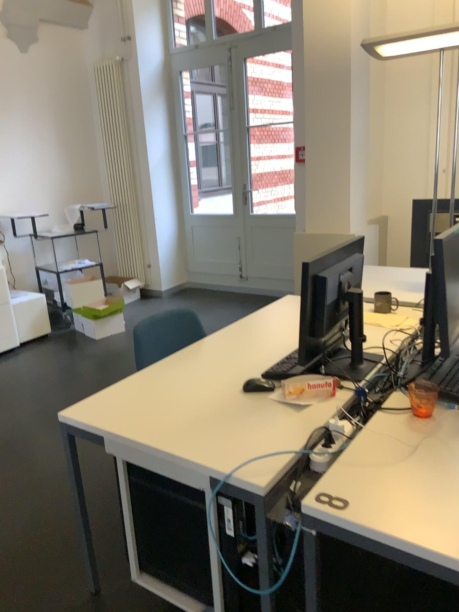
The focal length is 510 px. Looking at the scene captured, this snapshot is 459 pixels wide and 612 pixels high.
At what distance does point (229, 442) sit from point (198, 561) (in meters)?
0.40

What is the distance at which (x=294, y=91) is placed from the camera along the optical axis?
3.47m

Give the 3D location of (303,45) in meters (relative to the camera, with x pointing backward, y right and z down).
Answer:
(-3.35, 0.49, -1.67)

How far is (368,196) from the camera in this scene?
431cm

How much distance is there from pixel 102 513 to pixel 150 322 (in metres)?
0.89

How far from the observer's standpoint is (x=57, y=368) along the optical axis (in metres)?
4.05

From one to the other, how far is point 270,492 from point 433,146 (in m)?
3.34

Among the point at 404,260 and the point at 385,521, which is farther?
the point at 404,260

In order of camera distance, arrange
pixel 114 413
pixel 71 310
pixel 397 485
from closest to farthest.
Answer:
1. pixel 397 485
2. pixel 114 413
3. pixel 71 310

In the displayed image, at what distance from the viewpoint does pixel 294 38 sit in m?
3.37

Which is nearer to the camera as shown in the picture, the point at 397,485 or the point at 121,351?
the point at 397,485

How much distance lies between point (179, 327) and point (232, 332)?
254 millimetres

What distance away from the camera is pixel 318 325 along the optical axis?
5.67 ft

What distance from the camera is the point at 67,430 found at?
1.71 metres

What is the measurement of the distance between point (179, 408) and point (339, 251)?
2.63 feet

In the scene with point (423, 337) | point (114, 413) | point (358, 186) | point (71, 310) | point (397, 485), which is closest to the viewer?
point (397, 485)

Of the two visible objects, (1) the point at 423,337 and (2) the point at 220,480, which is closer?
(2) the point at 220,480

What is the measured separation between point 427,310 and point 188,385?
3.63 ft

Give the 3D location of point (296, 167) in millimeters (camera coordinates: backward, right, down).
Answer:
(-3645, 486, -944)

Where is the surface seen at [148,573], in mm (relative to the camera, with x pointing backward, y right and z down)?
(-1682, -265, 906)

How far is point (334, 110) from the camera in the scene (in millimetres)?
3414

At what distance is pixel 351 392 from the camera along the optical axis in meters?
1.70

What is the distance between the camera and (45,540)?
2.16 meters
